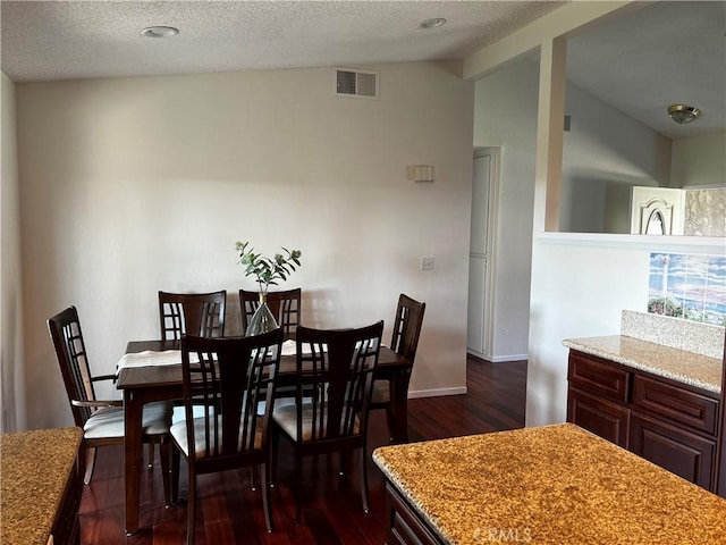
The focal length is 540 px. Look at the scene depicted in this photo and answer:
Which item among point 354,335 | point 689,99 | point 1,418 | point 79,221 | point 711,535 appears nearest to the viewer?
point 711,535

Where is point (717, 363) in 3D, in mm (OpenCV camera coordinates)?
(1564, 403, 2391)

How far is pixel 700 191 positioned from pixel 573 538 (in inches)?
245

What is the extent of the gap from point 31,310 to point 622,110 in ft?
19.5

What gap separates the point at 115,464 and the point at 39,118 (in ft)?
7.61

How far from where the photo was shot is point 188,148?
12.9 ft

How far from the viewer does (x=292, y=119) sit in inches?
163

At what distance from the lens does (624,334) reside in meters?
2.99

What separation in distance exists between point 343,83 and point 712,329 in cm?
303

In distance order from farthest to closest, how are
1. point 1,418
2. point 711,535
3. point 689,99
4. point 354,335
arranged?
point 689,99 → point 1,418 → point 354,335 → point 711,535

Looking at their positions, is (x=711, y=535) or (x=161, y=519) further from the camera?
(x=161, y=519)

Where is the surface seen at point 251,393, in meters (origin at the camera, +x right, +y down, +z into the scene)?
(-0.52, 0.56, 2.52)

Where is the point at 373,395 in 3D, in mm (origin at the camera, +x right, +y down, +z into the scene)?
(66, 753, 3314)

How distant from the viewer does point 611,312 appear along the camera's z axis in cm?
310

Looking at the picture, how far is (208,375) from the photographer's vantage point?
2.80 meters

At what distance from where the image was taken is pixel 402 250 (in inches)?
177

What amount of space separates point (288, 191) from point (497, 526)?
339 cm

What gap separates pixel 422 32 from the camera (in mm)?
3576

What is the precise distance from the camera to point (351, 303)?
4.40 meters

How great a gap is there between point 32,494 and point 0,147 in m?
2.70

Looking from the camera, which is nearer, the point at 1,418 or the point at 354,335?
the point at 354,335

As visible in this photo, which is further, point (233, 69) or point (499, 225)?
point (499, 225)

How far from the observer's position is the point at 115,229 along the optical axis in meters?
3.81
